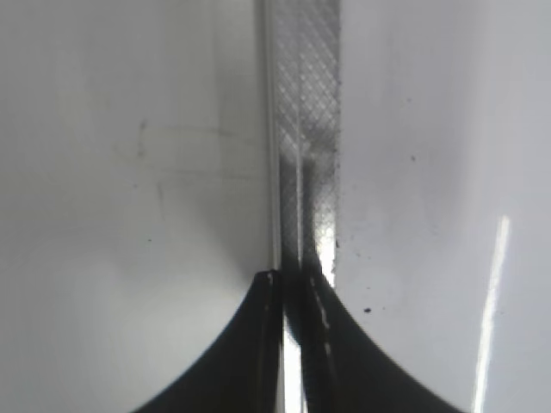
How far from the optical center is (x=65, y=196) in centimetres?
11.2

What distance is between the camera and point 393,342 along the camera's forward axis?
13.6 cm

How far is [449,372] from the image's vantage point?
0.470 feet

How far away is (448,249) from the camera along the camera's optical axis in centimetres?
12.8

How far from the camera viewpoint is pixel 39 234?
11.4 cm

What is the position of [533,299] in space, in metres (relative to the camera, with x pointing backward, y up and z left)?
(-0.138, -0.035, -0.083)

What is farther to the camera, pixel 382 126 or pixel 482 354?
pixel 482 354

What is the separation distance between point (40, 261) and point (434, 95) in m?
0.12

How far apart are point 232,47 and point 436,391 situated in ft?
0.42

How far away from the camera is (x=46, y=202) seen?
112mm

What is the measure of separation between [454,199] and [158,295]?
0.09 meters

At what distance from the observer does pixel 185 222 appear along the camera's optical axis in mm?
118

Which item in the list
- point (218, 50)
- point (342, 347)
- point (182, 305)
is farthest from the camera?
point (182, 305)

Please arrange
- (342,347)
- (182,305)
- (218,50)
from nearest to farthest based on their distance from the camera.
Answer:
1. (342,347)
2. (218,50)
3. (182,305)

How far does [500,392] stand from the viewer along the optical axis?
0.491ft

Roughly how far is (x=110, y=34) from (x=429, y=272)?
110mm

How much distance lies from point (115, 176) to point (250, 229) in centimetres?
3.9

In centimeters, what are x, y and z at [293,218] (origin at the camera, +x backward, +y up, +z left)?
(-11.8, -0.7, -0.5)

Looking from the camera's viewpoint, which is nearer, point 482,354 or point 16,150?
point 16,150

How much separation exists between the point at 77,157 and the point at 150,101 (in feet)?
0.08

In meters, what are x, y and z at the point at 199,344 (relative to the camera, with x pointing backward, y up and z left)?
(-0.131, -0.047, 0.023)

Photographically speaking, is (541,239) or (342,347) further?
(541,239)

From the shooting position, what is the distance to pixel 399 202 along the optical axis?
0.12 meters
